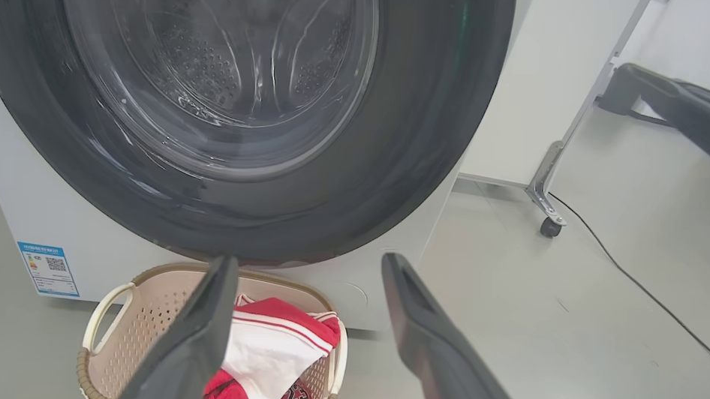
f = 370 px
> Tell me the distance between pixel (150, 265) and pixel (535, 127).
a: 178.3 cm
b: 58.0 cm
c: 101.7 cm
c
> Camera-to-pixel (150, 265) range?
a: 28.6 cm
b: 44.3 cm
b
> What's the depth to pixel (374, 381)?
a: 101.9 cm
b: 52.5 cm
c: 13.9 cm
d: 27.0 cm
b
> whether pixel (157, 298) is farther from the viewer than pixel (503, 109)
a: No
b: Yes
a
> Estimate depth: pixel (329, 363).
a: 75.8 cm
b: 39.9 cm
b
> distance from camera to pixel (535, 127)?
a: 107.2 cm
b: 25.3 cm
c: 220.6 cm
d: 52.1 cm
a
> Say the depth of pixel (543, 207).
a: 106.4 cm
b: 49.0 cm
a
